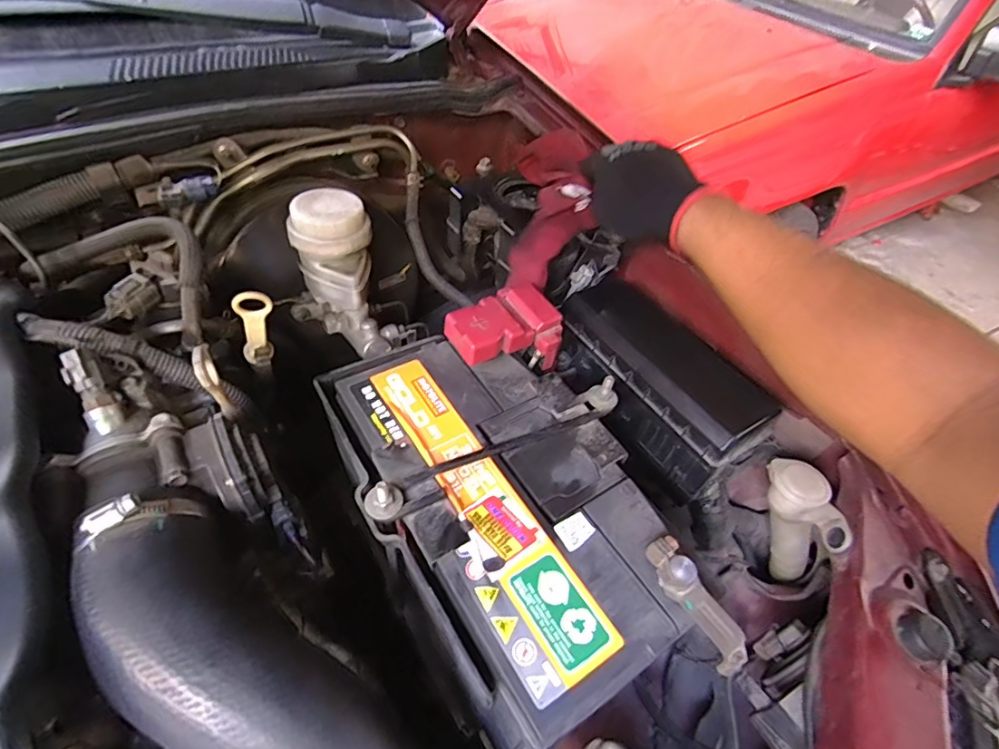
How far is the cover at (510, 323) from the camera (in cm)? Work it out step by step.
Edges: (443, 327), (563, 327)
True span ≈ 11.0 cm
Apparent span = 563 - 443 = 120 px
Focal length ≈ 510 px
Distance = focal length × true span / apparent span = 510 × 11.0 / 120 = 46.8 cm
